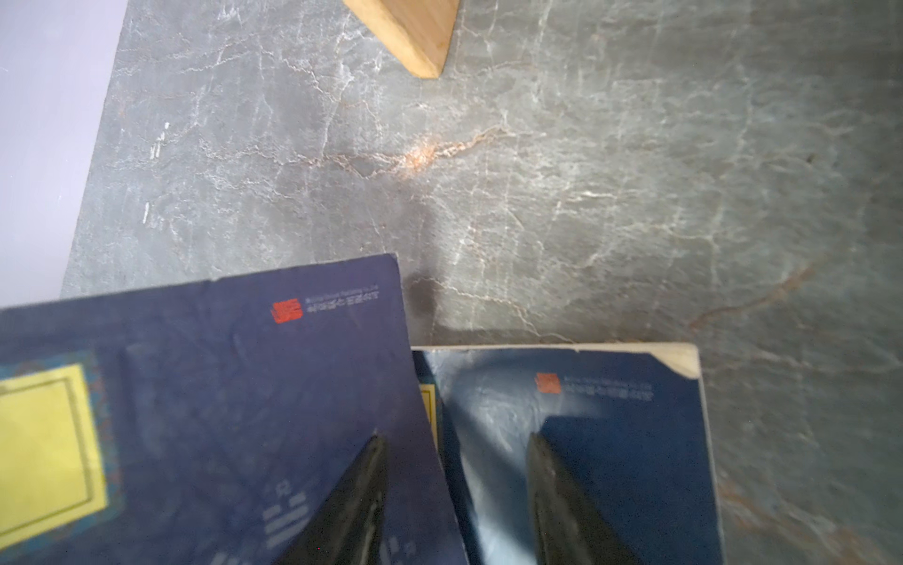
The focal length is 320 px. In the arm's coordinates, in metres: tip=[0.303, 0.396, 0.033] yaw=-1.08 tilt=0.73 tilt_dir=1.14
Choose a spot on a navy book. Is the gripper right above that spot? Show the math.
Navy book: pixel (174, 454)
Where the gripper would land: (474, 434)
Gap right in the image ~ -0.038 m
Gap up in the image ~ 0.012 m (measured in the arm's xy plane; from this camera angle, the point appears below the landing spot)
Image right, in the arm's axes = (cos(yaw), sin(yaw)) = (cos(-1.08), sin(-1.08)) = (0.471, -0.882)
Image up, in the arm's axes = (-sin(yaw), cos(yaw)) = (0.882, 0.471)
Move = gap right * image right + gap up * image up = -0.038 * (0.471, -0.882) + 0.012 * (0.882, 0.471) = (-0.007, 0.039) m
Goal = tip + move = (0.303, 0.396) + (-0.007, 0.039) = (0.296, 0.435) m
Distance to move = sqrt((-0.007)**2 + 0.039**2) = 0.040 m
Lined up (within 0.02 m)? 0.040 >= 0.02, so no
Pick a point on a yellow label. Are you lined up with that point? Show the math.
Yellow label: pixel (428, 389)
Where the gripper would land: (474, 434)
Gap right in the image ~ -0.018 m
Gap up in the image ~ 0.012 m
Image right, in the arm's axes = (cos(yaw), sin(yaw)) = (cos(-1.08), sin(-1.08)) = (0.471, -0.882)
Image up, in the arm's axes = (-sin(yaw), cos(yaw)) = (0.882, 0.471)
Move = gap right * image right + gap up * image up = -0.018 * (0.471, -0.882) + 0.012 * (0.882, 0.471) = (0.002, 0.022) m
Goal = tip + move = (0.303, 0.396) + (0.002, 0.022) = (0.305, 0.418) m
Distance to move = sqrt(0.002**2 + 0.022**2) = 0.022 m
Lined up (within 0.02 m)? 0.022 >= 0.02, so no
